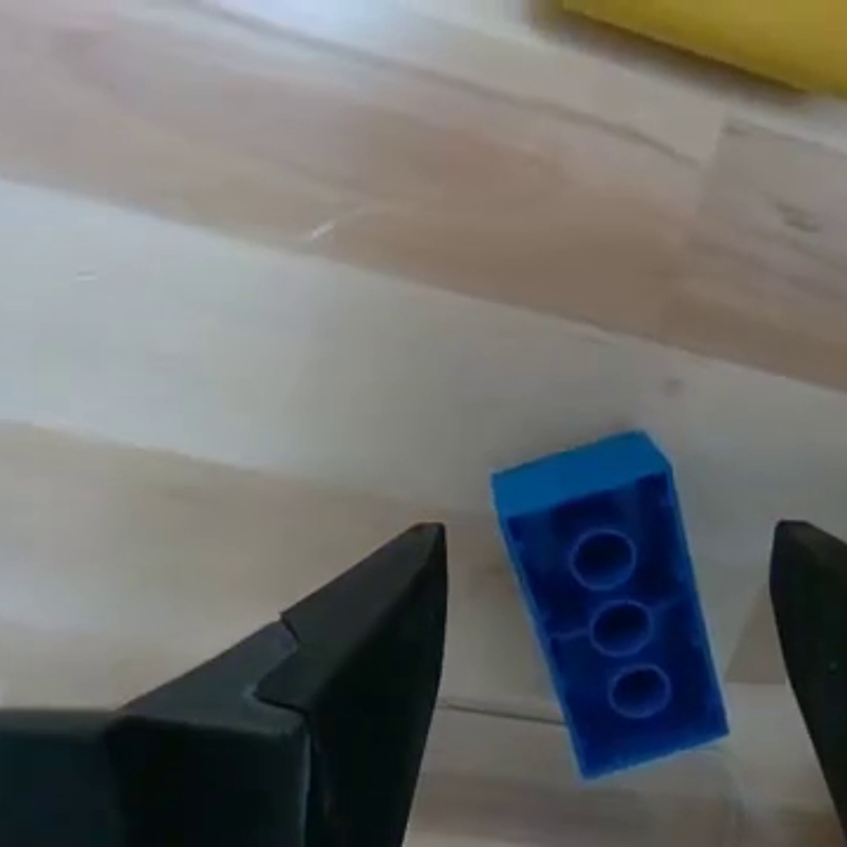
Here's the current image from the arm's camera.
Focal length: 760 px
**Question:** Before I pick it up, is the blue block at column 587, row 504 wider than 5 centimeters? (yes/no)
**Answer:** No.

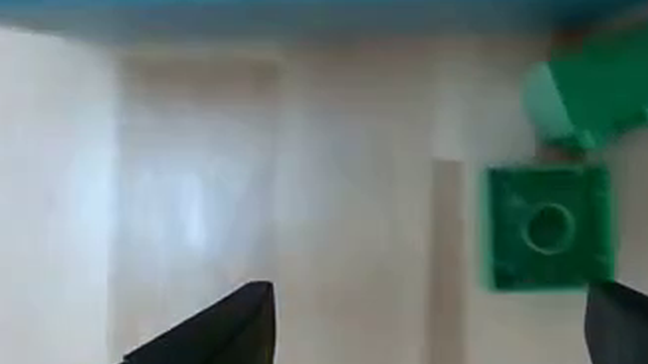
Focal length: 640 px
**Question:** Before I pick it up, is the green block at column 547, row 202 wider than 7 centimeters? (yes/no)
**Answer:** No.

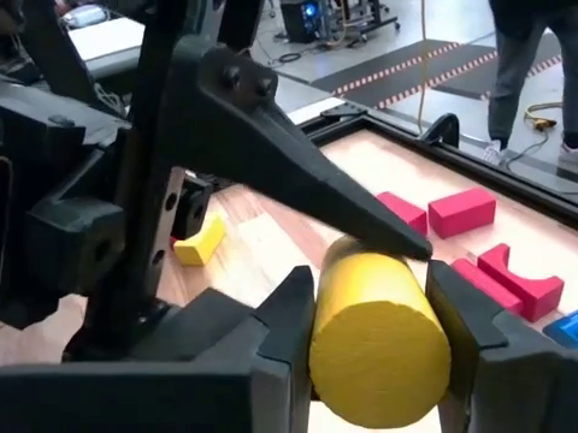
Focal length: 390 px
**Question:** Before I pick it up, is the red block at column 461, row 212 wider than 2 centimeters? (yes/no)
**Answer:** Yes.

